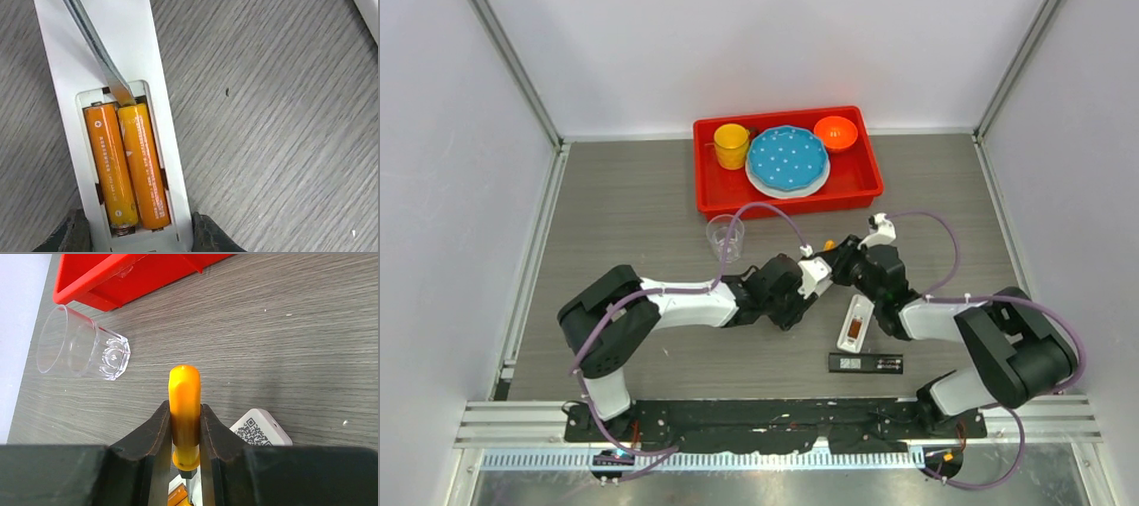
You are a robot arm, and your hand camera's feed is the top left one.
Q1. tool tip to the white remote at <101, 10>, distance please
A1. about 7.5 cm

